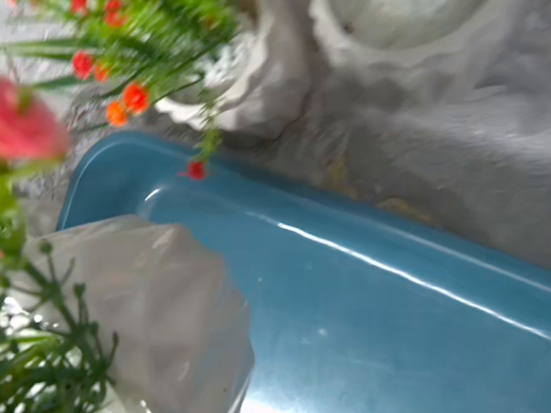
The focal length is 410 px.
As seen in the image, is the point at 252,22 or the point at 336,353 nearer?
the point at 252,22

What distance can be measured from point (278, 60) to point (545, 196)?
15.5 cm

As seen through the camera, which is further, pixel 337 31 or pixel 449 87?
pixel 449 87

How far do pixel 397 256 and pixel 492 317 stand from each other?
5.5 centimetres

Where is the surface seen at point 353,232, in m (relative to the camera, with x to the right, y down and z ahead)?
(0.045, 0.016, 0.281)

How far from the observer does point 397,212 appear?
27.6cm

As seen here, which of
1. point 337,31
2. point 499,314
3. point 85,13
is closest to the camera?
point 85,13

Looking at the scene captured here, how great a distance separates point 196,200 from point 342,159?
0.107m

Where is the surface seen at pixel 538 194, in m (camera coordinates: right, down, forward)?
(0.132, -0.005, 0.259)

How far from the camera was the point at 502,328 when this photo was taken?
0.257 metres

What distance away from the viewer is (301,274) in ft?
0.944

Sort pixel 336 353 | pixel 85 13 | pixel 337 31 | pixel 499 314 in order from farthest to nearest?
pixel 336 353
pixel 499 314
pixel 337 31
pixel 85 13

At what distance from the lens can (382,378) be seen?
270 millimetres

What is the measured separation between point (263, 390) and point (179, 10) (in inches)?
9.07

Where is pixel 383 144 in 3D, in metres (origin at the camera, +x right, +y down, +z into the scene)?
(0.062, -0.034, 0.282)

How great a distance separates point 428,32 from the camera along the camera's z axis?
22.1 cm

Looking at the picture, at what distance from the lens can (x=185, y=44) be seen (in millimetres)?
183

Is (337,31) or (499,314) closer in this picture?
(337,31)

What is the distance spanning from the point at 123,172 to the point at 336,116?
157mm

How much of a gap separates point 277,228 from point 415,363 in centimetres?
11.1

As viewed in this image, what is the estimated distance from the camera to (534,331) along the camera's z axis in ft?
0.830

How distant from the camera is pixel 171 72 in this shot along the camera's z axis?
185mm

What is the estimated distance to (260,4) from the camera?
23.1cm
